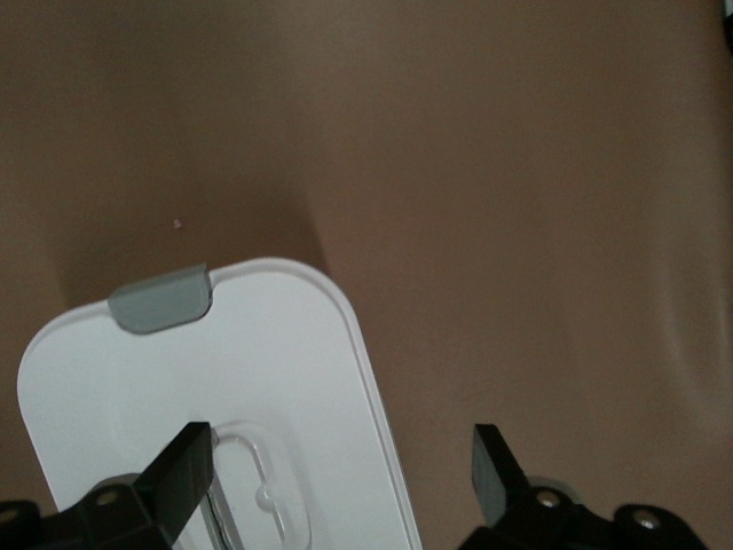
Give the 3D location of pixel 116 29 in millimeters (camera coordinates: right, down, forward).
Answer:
(-233, -231, 405)

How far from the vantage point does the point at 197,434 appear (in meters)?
0.140

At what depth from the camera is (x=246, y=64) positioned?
1.363ft

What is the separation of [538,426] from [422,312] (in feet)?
0.593

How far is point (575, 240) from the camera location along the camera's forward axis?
45.5 centimetres

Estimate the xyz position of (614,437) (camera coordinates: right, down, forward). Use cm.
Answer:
(26.8, 17.2, 48.2)

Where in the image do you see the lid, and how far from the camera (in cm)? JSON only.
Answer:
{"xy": [265, 343], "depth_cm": 29.7}

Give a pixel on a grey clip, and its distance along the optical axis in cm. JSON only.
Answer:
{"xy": [160, 299], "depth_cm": 28.2}

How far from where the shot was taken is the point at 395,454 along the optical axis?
0.322m

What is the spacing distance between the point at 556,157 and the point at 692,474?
0.387m

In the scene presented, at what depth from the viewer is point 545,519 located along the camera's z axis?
0.317ft

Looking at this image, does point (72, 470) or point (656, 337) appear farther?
point (656, 337)

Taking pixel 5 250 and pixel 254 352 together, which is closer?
pixel 254 352

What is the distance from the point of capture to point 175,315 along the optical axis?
0.936 feet

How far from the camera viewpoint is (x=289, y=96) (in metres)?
0.421

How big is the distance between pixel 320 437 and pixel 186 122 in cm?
31.3

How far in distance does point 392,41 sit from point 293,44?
0.094 metres

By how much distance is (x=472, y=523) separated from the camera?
48.1 centimetres

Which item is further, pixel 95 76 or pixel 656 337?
pixel 656 337
